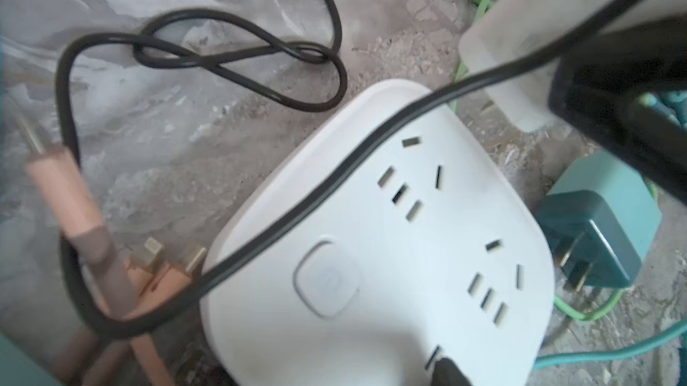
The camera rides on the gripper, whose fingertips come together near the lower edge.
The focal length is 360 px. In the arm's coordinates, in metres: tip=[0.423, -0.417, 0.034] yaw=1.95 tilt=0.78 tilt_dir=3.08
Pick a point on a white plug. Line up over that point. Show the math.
White plug: at (550, 13)
Spot straight below the gripper: (329, 382)
Gap right in the picture ≈ 0.029 m
Gap up in the picture ≈ 0.076 m
Picture right, in the arm's axes = (cos(yaw), sin(yaw)) = (cos(1.95), sin(1.95)) = (-0.370, 0.929)
Picture up, in the arm's axes = (-sin(yaw), cos(yaw)) = (-0.929, -0.370)
Move = gap right * picture right + gap up * picture up = 0.029 * (-0.370, 0.929) + 0.076 * (-0.929, -0.370) = (-0.081, -0.001) m
Goal = tip + move = (0.423, -0.417) + (-0.081, -0.001) = (0.342, -0.418) m
Length of the move = sqrt((-0.081)^2 + (-0.001)^2) = 0.081 m
Lined up already (within 0.02 m)? 0.081 >= 0.02, so no
